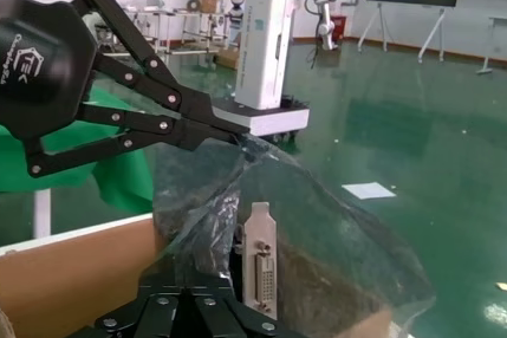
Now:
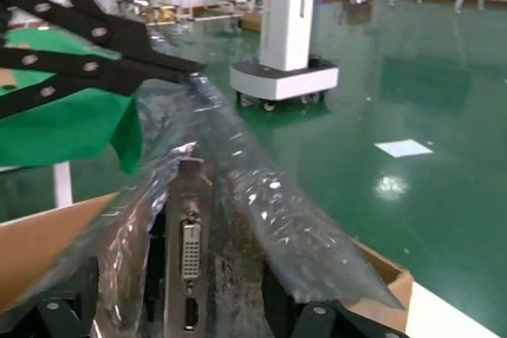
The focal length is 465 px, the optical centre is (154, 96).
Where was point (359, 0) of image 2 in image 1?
[331, 46]
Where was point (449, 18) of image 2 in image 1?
[412, 67]
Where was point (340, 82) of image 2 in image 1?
[310, 123]
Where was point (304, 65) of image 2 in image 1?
[277, 105]
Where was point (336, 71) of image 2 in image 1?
[307, 112]
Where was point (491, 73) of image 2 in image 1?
[449, 122]
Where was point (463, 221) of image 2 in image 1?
[423, 263]
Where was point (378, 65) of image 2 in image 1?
[346, 108]
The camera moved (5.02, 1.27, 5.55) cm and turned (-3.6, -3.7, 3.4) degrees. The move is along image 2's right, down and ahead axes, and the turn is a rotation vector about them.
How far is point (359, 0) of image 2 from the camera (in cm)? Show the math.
Same point in image 1: (331, 46)
Lens distortion: small
Without the rotation = (331, 46) rotated by (3.6, 3.7, -3.4) degrees = (364, 3)
Parallax in x = 364 - 359 = 5 px, too small to triangulate
Estimated depth ≈ 321.2 cm
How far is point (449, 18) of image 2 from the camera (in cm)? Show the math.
Same point in image 1: (412, 67)
Lens distortion: small
Without the rotation = (412, 67) rotated by (3.6, 3.7, -3.4) degrees = (452, 19)
Parallax in x = 452 - 449 = 3 px, too small to triangulate
Estimated depth ≈ 645.5 cm
